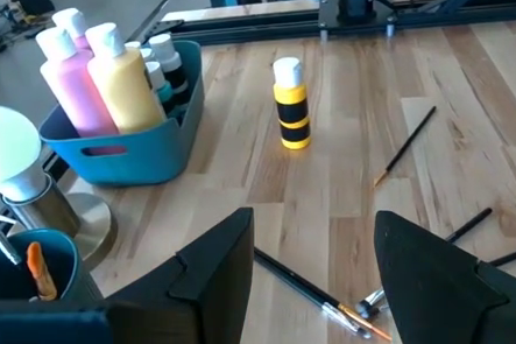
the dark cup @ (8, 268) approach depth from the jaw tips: 4.1in.
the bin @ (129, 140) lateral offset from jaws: 6.3in to the left.
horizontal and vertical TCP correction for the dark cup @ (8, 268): 7.3in to the left, then 3.4in down.
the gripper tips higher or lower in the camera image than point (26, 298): Higher.
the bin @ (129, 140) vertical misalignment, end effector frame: 1.7in down.
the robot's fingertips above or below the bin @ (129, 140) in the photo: Below.
